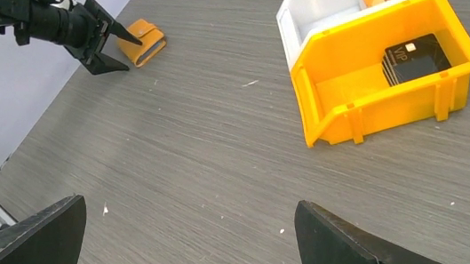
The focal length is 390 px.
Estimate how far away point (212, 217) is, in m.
0.496
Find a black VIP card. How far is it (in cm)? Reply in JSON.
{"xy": [415, 60], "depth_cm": 43.6}
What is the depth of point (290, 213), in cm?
45.0
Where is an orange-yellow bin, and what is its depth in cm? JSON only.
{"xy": [353, 107], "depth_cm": 39.5}
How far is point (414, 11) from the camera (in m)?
0.422
